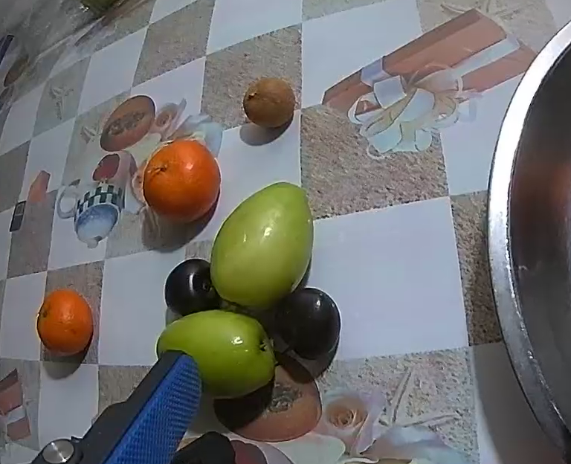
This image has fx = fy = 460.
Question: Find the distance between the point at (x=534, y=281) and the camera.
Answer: 131 mm

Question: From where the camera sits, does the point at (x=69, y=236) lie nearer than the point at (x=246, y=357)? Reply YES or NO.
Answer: NO

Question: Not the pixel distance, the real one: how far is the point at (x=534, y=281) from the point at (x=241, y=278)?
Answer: 105 mm

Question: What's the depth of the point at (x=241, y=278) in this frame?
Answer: 171 mm

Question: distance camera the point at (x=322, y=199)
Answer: 204 mm

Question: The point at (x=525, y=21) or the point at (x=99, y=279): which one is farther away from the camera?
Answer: the point at (x=99, y=279)

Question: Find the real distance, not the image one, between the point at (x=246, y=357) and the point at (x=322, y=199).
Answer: 78 mm

